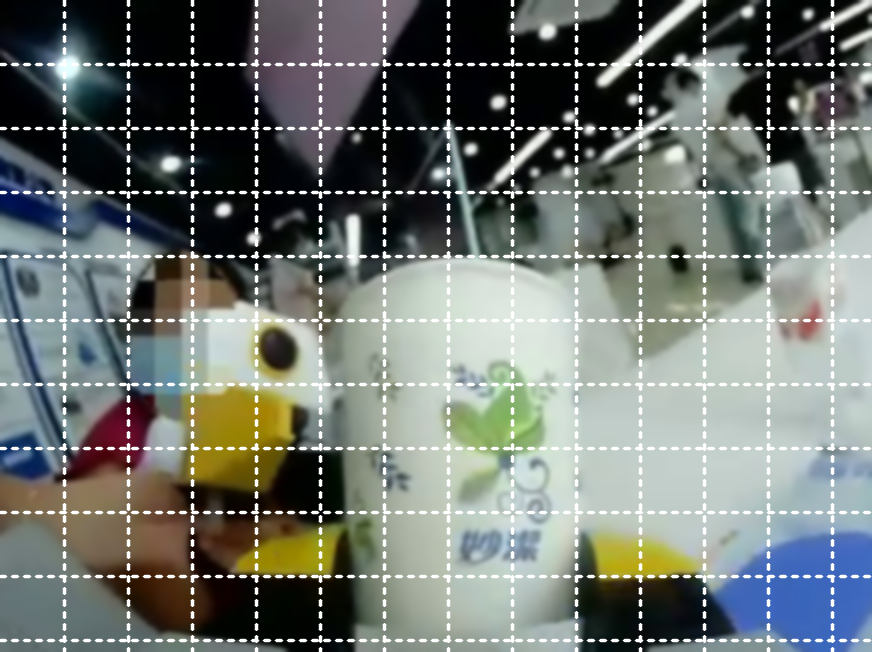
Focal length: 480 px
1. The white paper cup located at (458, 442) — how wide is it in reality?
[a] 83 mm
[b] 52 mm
b
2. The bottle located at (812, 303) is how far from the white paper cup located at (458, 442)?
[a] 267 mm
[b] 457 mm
a
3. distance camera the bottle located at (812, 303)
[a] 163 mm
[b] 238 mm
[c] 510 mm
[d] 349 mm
b
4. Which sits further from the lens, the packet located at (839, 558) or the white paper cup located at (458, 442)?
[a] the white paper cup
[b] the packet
b
